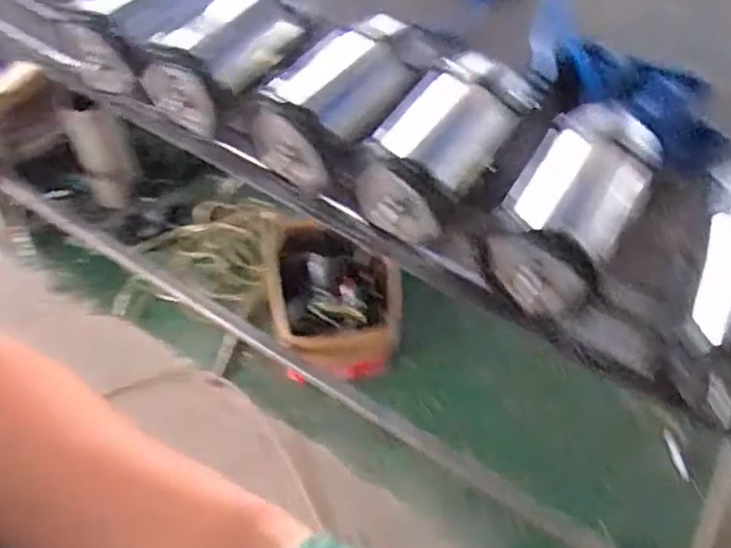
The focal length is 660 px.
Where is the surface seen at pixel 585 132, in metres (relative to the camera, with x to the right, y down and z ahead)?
(0.269, -0.173, 0.802)

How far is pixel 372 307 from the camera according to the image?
4.966 feet

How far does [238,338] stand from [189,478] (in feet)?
4.008

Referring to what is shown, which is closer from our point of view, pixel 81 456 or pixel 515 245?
pixel 81 456

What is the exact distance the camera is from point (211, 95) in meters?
0.866

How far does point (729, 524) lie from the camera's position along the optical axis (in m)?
1.239

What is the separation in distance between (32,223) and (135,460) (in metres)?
1.595

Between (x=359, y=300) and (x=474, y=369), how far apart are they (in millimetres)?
323

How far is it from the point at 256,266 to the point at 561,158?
1.102 meters

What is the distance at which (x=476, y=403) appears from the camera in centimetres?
158.9

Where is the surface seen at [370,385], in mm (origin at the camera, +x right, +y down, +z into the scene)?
(11, 270, 1587)

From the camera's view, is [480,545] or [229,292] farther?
[229,292]

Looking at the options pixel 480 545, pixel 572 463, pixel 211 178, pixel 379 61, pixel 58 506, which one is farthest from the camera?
pixel 211 178

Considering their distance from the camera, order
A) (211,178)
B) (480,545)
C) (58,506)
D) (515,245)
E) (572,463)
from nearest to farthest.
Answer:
(58,506), (515,245), (480,545), (572,463), (211,178)

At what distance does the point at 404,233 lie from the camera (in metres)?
0.805

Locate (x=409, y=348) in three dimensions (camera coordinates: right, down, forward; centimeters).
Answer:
(10.4, 17.7, 155.1)

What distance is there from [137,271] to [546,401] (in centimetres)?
105.5

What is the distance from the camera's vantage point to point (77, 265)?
174.2 centimetres

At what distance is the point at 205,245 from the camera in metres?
1.744

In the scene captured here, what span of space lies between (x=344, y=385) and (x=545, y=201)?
90.8 cm

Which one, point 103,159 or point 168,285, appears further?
point 103,159

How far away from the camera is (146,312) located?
5.436 ft

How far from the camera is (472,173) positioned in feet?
2.597
